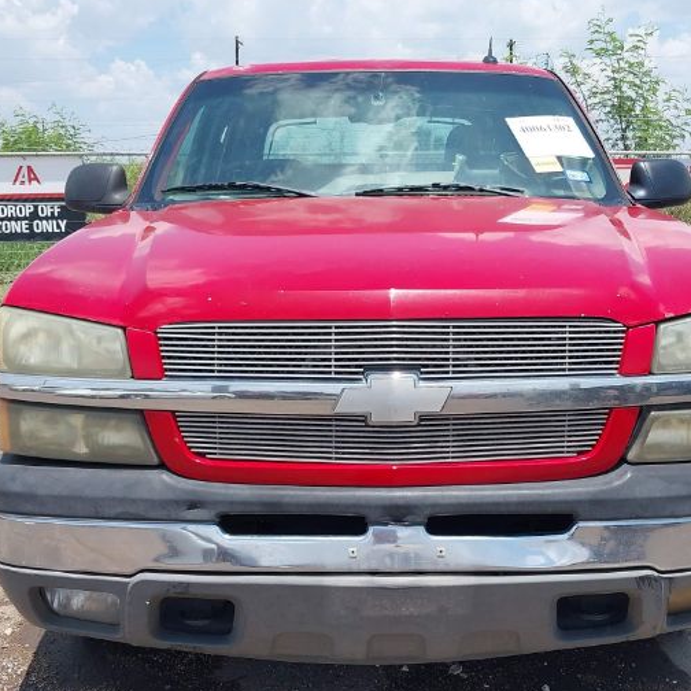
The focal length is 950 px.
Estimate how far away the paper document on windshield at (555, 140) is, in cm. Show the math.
Edge pixels: (505, 119), (594, 157)
True span: about 37.6 cm
Apparent span = sqrt((594 - 505)^2 + (157 - 119)^2) = 97 px
Depth = focal length * true span / apparent span = 950 * 37.6 / 97 = 368.2 cm
